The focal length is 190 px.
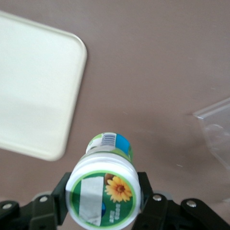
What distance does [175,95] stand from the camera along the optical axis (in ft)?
1.244

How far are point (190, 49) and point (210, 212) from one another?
0.336m

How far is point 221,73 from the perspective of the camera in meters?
0.366

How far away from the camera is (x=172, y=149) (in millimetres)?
407

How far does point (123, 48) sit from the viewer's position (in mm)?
359

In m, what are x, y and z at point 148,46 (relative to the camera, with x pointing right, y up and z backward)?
(0.065, 0.133, -0.357)

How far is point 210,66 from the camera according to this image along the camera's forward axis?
0.364 metres

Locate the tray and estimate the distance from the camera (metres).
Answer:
[14,81], 0.377 metres

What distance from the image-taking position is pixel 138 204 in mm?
129

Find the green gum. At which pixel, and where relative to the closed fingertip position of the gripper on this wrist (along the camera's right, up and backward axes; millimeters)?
[104, 190], offset (0, 1, 28)

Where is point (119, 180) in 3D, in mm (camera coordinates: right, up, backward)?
(3, -45, -126)

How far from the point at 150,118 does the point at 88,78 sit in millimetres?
151

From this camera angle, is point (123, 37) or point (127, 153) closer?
point (127, 153)

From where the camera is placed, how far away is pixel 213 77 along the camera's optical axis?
0.368 meters

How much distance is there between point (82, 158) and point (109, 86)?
9.96 inches

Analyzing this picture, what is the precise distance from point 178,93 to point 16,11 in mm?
351

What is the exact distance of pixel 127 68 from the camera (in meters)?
0.368

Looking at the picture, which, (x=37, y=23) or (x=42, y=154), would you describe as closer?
(x=37, y=23)

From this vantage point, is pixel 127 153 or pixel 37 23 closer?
pixel 127 153
